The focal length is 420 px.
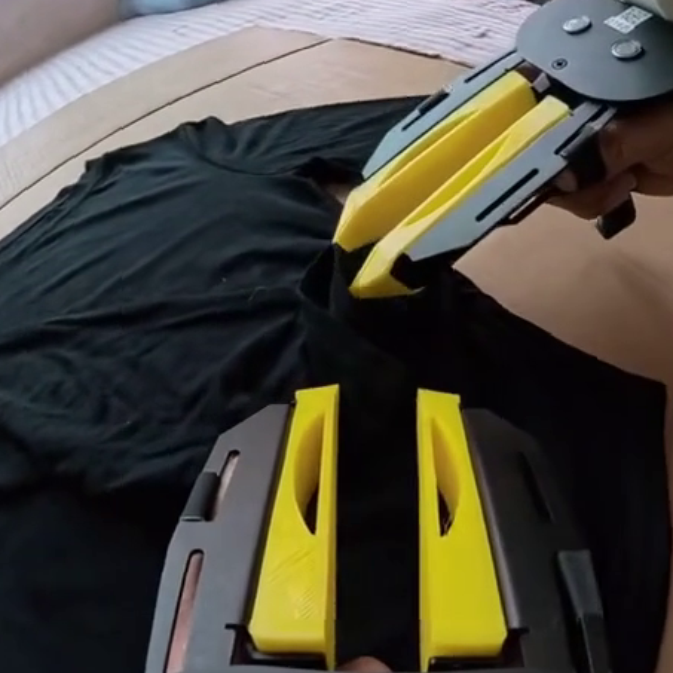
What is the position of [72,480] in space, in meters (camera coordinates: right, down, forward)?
(-0.188, 0.094, 0.250)

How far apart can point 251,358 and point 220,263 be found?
0.364ft

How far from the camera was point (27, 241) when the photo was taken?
448mm

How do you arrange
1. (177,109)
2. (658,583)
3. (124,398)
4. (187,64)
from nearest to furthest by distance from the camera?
(658,583) < (124,398) < (177,109) < (187,64)

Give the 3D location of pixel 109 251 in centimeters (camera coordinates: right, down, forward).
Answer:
(-23.4, -9.2, 39.9)

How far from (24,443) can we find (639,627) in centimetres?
43.8

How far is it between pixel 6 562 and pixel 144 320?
0.217 m

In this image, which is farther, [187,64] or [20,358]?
[187,64]

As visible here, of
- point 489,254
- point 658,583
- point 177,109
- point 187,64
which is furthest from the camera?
point 187,64

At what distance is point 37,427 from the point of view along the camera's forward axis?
0.915ft

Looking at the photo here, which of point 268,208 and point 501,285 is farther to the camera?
point 268,208

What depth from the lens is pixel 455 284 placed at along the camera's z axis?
0.295 m

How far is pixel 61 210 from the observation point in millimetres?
476

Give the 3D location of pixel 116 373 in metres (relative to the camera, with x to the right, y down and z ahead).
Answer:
(-0.170, 0.024, 0.300)

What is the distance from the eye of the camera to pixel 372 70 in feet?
2.073

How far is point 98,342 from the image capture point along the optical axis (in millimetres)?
322

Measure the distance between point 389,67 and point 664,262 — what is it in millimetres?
538

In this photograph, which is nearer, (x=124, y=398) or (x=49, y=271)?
(x=124, y=398)

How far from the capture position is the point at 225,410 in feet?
0.883

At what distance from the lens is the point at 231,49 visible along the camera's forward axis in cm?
82.6

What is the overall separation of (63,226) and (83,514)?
0.371 metres

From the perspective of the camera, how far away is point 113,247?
40.3cm

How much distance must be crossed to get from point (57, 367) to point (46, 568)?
165 millimetres
